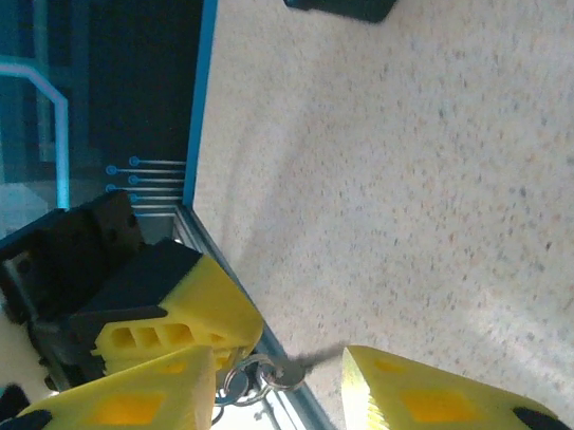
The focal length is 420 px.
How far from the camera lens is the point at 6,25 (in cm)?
57.5

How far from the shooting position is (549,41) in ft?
0.667

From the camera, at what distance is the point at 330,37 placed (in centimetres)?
35.8

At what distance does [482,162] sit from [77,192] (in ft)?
2.242

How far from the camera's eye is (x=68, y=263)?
0.175 m

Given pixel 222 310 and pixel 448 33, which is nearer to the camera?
pixel 222 310

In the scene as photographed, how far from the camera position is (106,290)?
167 mm

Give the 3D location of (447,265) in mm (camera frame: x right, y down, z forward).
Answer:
(99, 31, 259)

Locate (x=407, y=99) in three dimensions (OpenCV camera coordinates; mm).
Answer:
(82, -79, 284)

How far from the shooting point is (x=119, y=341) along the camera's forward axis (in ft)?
0.534

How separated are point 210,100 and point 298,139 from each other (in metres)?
0.277

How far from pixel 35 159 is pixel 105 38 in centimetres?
22.9

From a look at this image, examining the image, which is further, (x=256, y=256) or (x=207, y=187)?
(x=207, y=187)

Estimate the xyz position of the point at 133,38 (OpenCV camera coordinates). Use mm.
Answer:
(-249, -287, 657)

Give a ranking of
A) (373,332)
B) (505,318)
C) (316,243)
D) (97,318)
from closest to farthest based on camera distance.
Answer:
(97,318)
(505,318)
(373,332)
(316,243)

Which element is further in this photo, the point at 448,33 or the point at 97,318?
the point at 448,33

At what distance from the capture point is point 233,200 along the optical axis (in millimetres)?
560

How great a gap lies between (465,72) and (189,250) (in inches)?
7.39

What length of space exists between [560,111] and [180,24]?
2.069 feet

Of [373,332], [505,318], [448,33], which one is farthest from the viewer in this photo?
[373,332]

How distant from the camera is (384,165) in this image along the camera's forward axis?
0.305m

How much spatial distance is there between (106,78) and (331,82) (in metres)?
0.466

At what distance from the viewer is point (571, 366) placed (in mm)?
199
